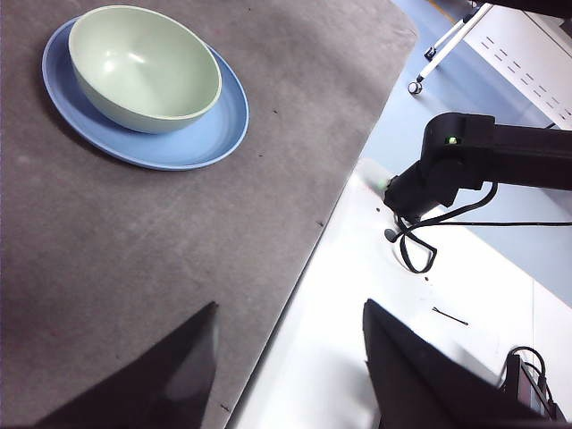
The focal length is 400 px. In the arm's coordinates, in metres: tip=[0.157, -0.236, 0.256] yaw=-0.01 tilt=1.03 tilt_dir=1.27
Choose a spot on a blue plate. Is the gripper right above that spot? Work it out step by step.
Blue plate: at (199, 145)
Where the gripper would land: (159, 424)
Error right in the picture ≈ -0.008 m (as if seen from straight overhead; perspective puts the point's pixel right of the landing spot)
Error up in the picture ≈ 0.268 m
Picture right, in the arm's axes = (cos(yaw), sin(yaw)) = (cos(-0.01), sin(-0.01)) = (1.000, -0.010)
Picture up, in the arm's axes = (-sin(yaw), cos(yaw)) = (0.010, 1.000)
Move = error right × picture right + error up × picture up = -0.008 × (1.000, -0.010) + 0.268 × (0.010, 1.000) = (-0.005, 0.268) m
New position = tip + move = (0.157, -0.236) + (-0.005, 0.268) = (0.152, 0.032) m
Distance to move = √((-0.005)² + 0.268²) = 0.268 m
Lined up (within 0.02 m)? 0.268 ≥ 0.02, so no
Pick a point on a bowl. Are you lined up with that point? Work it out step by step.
Bowl: at (144, 69)
Where the gripper would land: (159, 424)
Error right in the picture ≈ -0.081 m
Error up in the picture ≈ 0.342 m
Picture right, in the arm's axes = (cos(yaw), sin(yaw)) = (cos(-0.01), sin(-0.01)) = (1.000, -0.010)
Picture up, in the arm's axes = (-sin(yaw), cos(yaw)) = (0.010, 1.000)
Move = error right × picture right + error up × picture up = -0.081 × (1.000, -0.010) + 0.342 × (0.010, 1.000) = (-0.078, 0.343) m
New position = tip + move = (0.157, -0.236) + (-0.078, 0.343) = (0.079, 0.107) m
Distance to move = √((-0.078)² + 0.343²) = 0.352 m
Lined up (within 0.02 m)? 0.352 ≥ 0.02, so no
